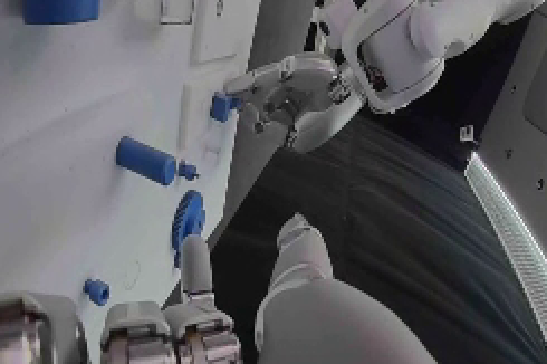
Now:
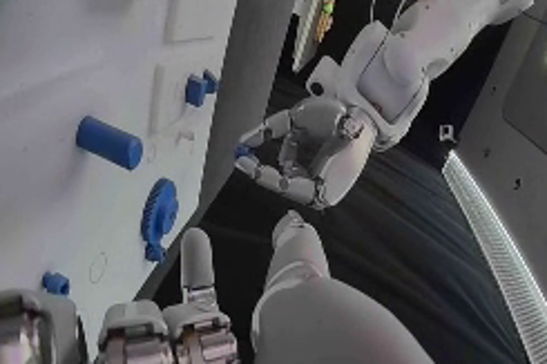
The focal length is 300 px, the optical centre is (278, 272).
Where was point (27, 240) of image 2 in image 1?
[72, 250]
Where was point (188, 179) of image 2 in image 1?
[214, 191]
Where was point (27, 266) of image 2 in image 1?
[71, 274]
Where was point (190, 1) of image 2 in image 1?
[214, 23]
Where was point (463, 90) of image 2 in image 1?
[484, 92]
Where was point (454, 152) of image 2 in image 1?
[476, 154]
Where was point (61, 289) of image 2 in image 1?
[101, 294]
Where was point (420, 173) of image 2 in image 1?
[442, 175]
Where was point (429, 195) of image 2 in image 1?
[451, 197]
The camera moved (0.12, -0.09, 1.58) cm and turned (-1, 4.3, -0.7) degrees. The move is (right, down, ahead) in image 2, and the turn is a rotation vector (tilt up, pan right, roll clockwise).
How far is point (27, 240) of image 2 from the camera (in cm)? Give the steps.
In image 1: (72, 250)
Lens distortion: too large to triangulate
Depth ≈ 12.8 cm
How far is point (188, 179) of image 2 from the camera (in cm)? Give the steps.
In image 1: (214, 191)
Lens distortion: too large to triangulate
Depth ≈ 38.5 cm
